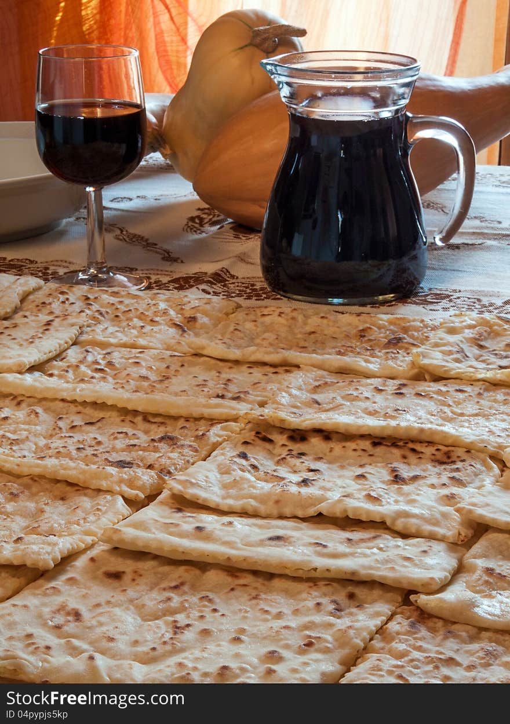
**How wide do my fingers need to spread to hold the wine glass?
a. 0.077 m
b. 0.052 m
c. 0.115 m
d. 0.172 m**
a

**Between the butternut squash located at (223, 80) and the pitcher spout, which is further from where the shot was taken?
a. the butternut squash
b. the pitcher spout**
a

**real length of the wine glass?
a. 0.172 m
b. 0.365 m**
a

